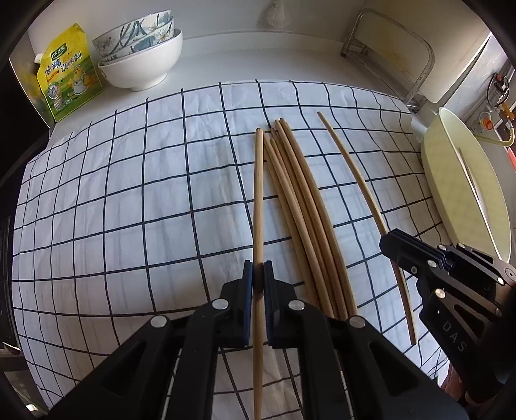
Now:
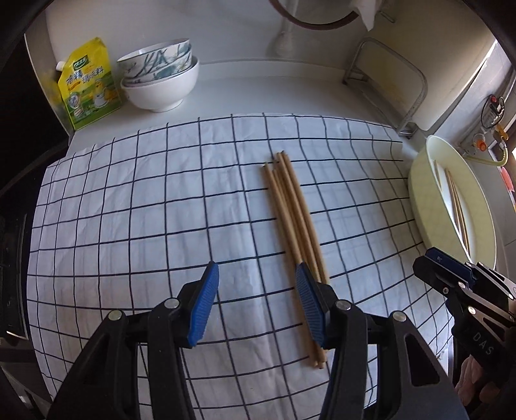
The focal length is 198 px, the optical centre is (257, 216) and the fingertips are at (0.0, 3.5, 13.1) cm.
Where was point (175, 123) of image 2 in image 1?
[155, 97]
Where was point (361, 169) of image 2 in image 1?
[371, 140]
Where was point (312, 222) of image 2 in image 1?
[321, 199]
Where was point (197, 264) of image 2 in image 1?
[181, 257]
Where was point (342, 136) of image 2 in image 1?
[347, 104]
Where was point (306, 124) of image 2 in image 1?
[306, 90]
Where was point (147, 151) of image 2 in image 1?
[124, 130]
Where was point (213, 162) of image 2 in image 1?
[199, 134]
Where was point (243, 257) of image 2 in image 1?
[237, 246]
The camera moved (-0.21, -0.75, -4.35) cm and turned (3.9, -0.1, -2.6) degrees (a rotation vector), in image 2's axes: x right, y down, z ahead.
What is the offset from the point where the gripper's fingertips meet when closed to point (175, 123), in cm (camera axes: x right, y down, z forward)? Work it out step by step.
Same point in image 1: (155, 97)
Lens distortion: too large to triangulate
Estimated depth ≈ 24.5 cm
Right of the camera ≈ -11.8 cm
Down from the camera ≈ -13.4 cm
From the fingertips = (right, down, depth) - fingertips = (-11.8, -13.4, 24.5) - (0.0, 3.5, 13.1) = (-11.8, -16.9, 11.4) cm
Between the fingers? no
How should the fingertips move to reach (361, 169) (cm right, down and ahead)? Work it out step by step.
Same point in image 1: (371, 140)
Lens distortion: too large to triangulate
Estimated depth ≈ 26.9 cm
Right of the camera ≈ 16.0 cm
Down from the camera ≈ -7.2 cm
From the fingertips = (right, down, depth) - fingertips = (16.0, -7.2, 26.9) - (0.0, 3.5, 13.1) = (16.0, -10.7, 13.8) cm
Between the fingers? no
